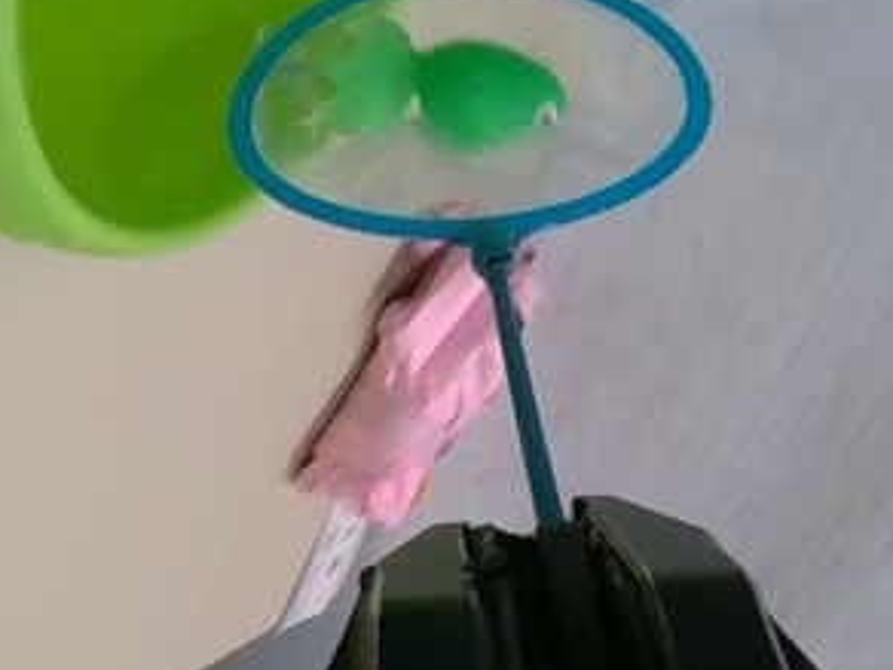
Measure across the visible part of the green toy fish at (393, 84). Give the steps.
Real size ~ 4.9 cm
Opposite edges: (268, 83), (561, 87)
Size in the image = sqrt((561 - 268)**2 + (87 - 83)**2) = 293 px
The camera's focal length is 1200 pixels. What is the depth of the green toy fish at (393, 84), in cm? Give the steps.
Distance from the camera = focal length * real size / size in the image = 1200 * 4.9 / 293 = 20.1 cm
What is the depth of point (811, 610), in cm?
72.5
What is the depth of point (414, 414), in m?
0.576
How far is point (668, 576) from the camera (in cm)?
7.5
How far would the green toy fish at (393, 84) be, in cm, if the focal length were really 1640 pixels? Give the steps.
Distance from the camera = focal length * real size / size in the image = 1640 * 4.9 / 293 = 27.4 cm
